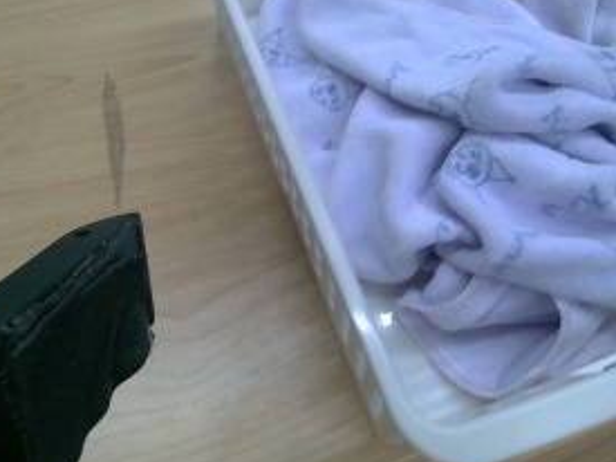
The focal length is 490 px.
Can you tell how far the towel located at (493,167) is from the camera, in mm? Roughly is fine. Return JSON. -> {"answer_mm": 192}
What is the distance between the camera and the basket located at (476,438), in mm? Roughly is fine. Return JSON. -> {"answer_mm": 117}
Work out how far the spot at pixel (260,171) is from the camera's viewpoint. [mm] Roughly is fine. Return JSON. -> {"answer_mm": 254}
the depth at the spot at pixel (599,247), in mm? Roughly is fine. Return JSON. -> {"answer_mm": 172}
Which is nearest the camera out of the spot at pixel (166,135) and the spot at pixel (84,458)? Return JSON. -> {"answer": "spot at pixel (84,458)"}
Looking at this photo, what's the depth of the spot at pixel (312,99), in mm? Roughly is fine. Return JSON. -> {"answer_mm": 253}
